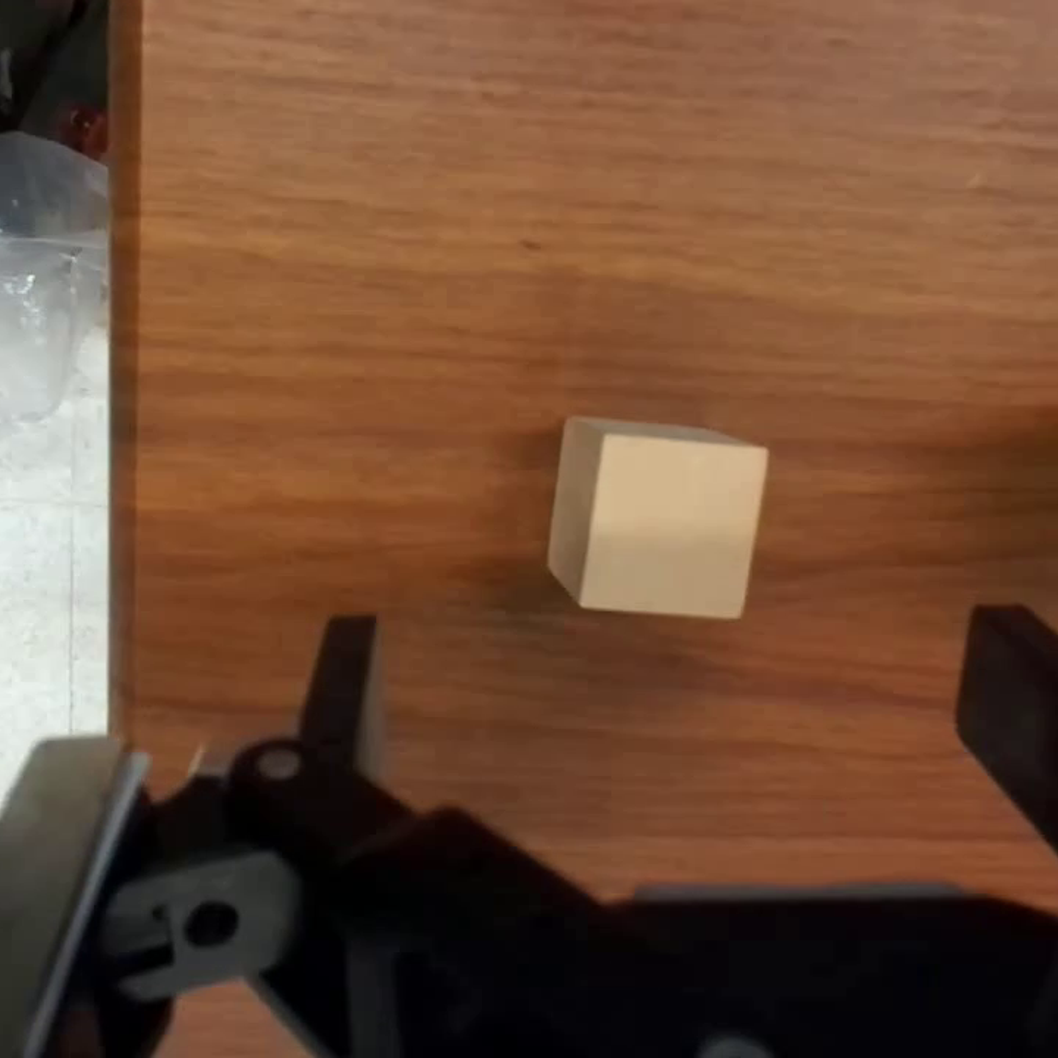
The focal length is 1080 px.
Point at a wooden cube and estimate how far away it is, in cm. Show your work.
Location: (660, 482)
Opposite edges: (644, 612), (667, 427)
Size in the image = sqrt((667 - 644)^2 + (612 - 427)^2) = 186 px
True size: about 3.2 cm
Distance = focal length * true size / size in the image = 1080 * 3.2 / 186 = 18.6 cm
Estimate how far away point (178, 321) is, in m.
0.198
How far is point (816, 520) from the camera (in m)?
0.218
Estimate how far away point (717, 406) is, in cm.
21.1
